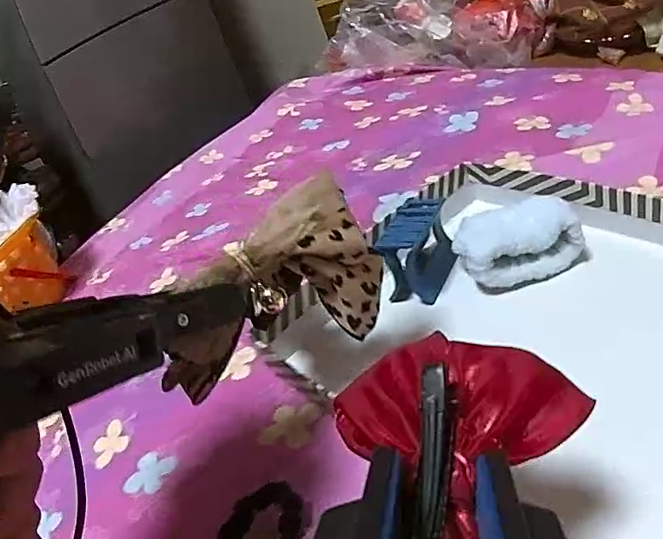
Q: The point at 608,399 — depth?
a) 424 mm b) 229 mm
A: b) 229 mm
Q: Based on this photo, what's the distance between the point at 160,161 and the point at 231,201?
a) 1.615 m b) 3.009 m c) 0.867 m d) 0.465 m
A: c) 0.867 m
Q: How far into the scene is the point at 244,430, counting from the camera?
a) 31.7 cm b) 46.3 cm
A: a) 31.7 cm
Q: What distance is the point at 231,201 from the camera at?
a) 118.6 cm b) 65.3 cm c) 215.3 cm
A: b) 65.3 cm
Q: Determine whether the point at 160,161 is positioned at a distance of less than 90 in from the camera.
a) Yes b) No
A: a) Yes
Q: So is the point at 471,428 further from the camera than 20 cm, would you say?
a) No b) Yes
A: a) No
